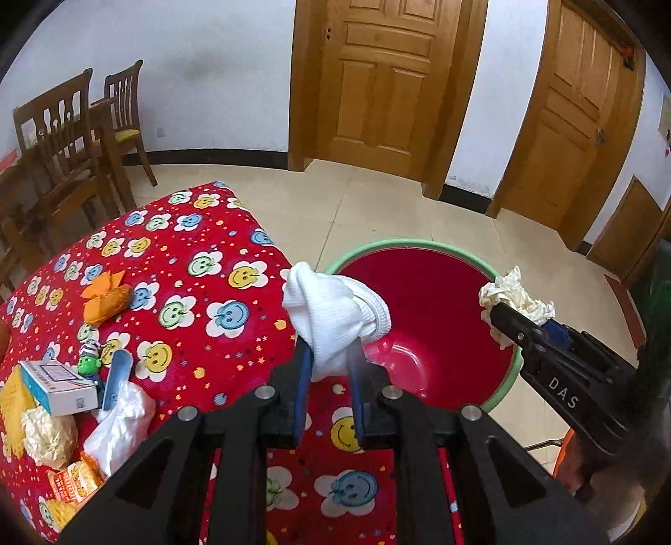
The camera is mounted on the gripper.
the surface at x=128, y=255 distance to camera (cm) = 23.5
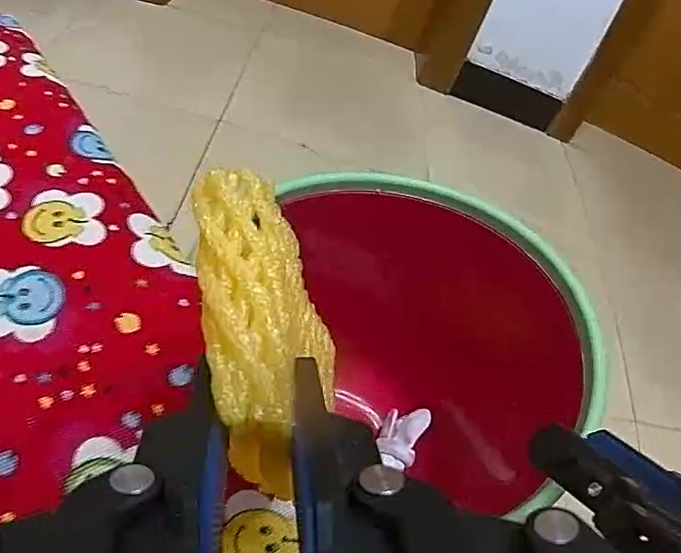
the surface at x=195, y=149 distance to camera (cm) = 113.2
